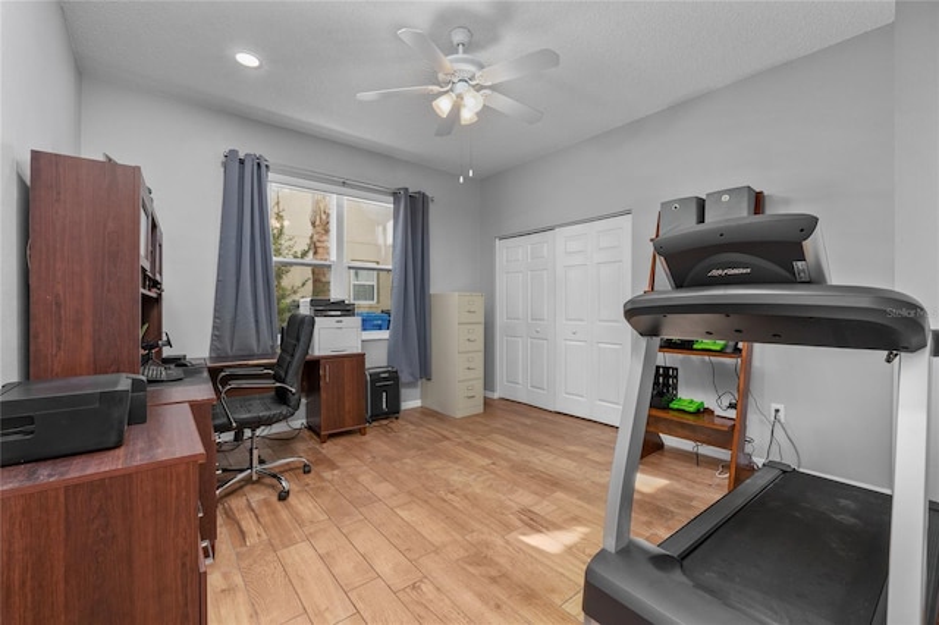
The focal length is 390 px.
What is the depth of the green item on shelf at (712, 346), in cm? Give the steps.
Endpoints: (692, 344), (727, 346)
Actual size: about 23.8 cm
Size in pixels = sqrt((727 - 692)^2 + (346 - 344)^2) = 35 px
Distance from the camera = focal length * actual size / size in pixels = 390 * 23.8 / 35 = 265.2 cm
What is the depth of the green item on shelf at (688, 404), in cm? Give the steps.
Endpoints: (670, 402), (704, 408)
Actual size: about 24.4 cm
Size in pixels = sqrt((704 - 670)^2 + (408 - 402)^2) = 35 px
Distance from the camera = focal length * actual size / size in pixels = 390 * 24.4 / 35 = 271.9 cm
